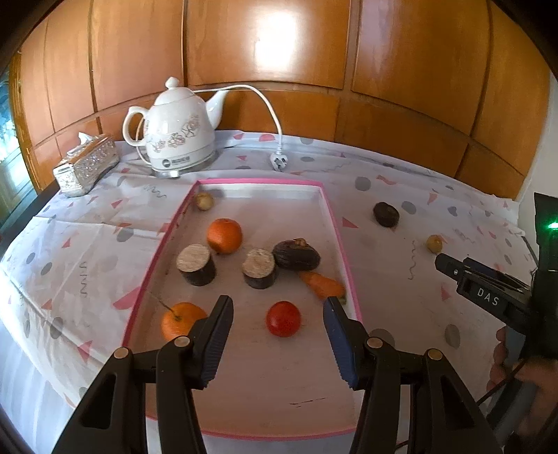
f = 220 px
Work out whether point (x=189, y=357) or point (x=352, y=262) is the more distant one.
That would be point (x=352, y=262).
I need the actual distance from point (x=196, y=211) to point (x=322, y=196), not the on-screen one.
About 17.5 cm apart.
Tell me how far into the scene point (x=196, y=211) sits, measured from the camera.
Close to 28.4 cm.
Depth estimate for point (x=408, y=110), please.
The depth is 36.5 cm.
